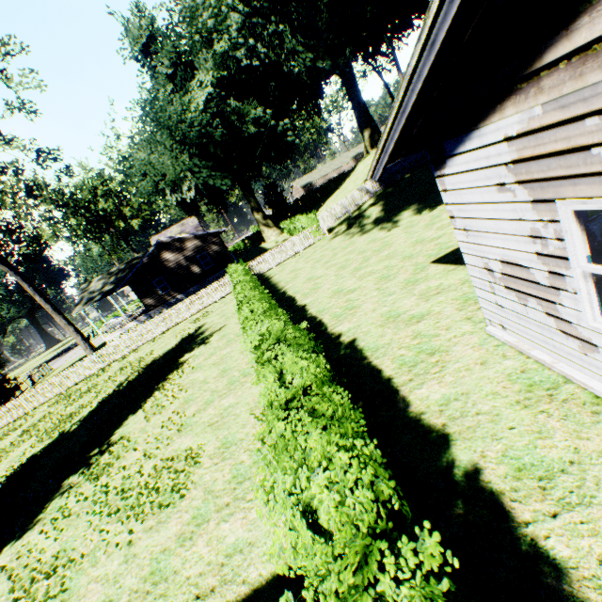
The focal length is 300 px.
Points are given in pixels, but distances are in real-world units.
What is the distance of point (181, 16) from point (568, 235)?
38.8 metres

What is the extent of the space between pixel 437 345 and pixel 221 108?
96.3ft

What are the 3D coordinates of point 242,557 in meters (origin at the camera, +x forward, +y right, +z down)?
(4.34, -0.85, 3.70)

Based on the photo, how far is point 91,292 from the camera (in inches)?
1222

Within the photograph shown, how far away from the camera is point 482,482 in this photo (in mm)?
3670

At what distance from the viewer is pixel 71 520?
7266 millimetres

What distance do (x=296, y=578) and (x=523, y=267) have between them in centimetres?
496

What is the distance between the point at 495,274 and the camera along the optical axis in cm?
472

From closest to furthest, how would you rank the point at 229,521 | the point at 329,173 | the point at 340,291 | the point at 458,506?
the point at 458,506
the point at 229,521
the point at 340,291
the point at 329,173

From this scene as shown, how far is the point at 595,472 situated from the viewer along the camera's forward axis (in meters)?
3.22

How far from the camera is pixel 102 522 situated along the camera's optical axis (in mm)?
6617

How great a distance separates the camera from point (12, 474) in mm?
12086

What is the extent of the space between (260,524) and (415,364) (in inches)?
154

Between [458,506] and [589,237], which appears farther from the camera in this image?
[589,237]

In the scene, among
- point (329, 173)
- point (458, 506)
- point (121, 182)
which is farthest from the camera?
point (329, 173)

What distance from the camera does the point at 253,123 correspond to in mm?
27922

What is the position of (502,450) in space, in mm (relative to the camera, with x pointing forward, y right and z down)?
(3869, 2594, 1916)

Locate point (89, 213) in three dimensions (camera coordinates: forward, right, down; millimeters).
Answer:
(43094, -30233, -12457)

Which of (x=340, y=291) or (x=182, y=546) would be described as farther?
(x=340, y=291)

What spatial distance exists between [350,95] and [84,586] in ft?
142

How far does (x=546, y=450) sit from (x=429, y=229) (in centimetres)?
1108

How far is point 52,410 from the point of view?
61.1 ft

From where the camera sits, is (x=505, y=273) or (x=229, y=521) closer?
(x=505, y=273)
